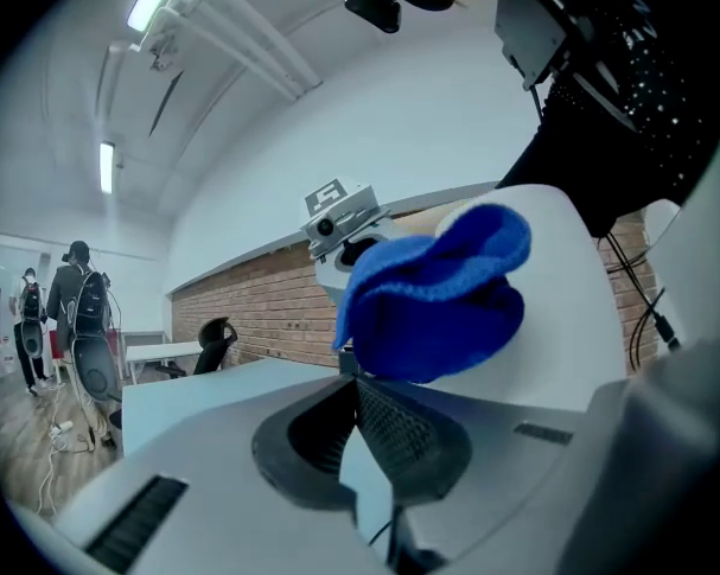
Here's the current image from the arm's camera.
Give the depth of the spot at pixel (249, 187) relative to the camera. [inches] About 43.7 inches.
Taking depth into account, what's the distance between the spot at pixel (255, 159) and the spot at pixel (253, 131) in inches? About 24.1 inches.
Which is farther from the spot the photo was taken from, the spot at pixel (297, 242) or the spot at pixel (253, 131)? The spot at pixel (253, 131).
